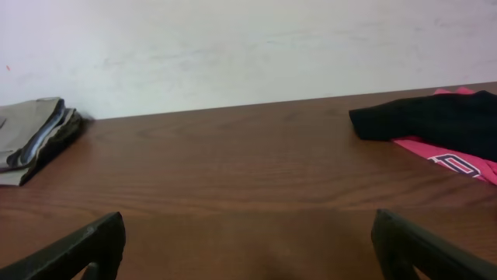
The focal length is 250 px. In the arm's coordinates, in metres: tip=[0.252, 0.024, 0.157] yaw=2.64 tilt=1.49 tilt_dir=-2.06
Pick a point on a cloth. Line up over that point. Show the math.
Cloth: pixel (474, 166)
Where the gripper would land: below the picture
Error right in the picture ≈ 0.266 m
Error up in the picture ≈ 0.196 m
Picture right, in the arm's axes = (cos(yaw), sin(yaw)) = (cos(2.64), sin(2.64)) = (-0.877, 0.481)
Picture up, in the arm's axes = (-sin(yaw), cos(yaw)) = (-0.481, -0.877)
Move = error right × picture right + error up × picture up = 0.266 × (-0.877, 0.481) + 0.196 × (-0.481, -0.877) = (-0.328, -0.044) m
Goal = tip + move = (0.252, 0.024) + (-0.328, -0.044) = (-0.076, -0.020) m
Length of the move = √((-0.328)² + (-0.044)²) = 0.331 m
Lined up to begin with (within 0.02 m)? 0.331 ≥ 0.02, so no
